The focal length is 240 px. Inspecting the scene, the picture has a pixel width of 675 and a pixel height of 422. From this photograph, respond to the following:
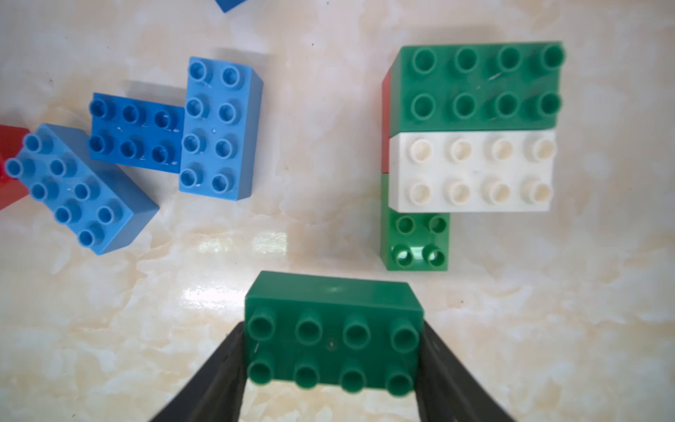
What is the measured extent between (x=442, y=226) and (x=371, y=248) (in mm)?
43

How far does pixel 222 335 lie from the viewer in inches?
5.97

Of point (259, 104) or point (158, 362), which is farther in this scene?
point (158, 362)

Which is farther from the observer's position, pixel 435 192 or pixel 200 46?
pixel 200 46

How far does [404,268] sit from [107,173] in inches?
6.65

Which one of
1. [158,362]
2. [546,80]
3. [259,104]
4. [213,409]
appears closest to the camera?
[213,409]

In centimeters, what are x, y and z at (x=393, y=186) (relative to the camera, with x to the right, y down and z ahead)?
(2.9, -0.8, 11.0)

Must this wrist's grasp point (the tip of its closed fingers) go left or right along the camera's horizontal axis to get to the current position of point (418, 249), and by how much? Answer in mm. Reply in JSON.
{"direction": "right", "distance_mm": 45}

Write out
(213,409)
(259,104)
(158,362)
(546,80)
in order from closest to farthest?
(213,409), (546,80), (259,104), (158,362)

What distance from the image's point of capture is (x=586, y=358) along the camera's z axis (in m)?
0.147

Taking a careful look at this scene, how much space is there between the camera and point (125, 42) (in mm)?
136

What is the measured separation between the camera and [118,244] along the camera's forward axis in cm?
13.5

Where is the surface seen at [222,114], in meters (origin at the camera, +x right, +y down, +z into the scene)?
(-0.054, -0.042, 0.118)

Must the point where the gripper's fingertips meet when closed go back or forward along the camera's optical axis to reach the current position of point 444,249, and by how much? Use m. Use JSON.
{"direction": "forward", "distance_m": 0.025}

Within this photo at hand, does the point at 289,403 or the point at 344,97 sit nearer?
the point at 344,97

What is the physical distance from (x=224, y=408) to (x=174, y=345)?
105 millimetres

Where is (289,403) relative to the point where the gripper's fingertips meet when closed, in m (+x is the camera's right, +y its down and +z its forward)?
(-0.028, 0.072, 0.060)

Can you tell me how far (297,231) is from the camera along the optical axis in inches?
5.65

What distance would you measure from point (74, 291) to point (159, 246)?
2.56 inches

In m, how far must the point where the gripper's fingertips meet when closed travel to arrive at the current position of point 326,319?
0.020

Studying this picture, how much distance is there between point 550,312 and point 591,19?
15.6cm

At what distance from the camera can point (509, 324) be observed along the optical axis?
5.75 inches

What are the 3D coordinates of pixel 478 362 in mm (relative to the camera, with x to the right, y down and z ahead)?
(94, 93, 149)

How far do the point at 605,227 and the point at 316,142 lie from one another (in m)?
0.176

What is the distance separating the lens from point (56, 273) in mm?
151

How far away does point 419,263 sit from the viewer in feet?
0.402

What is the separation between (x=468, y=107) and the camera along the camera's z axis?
0.095 m
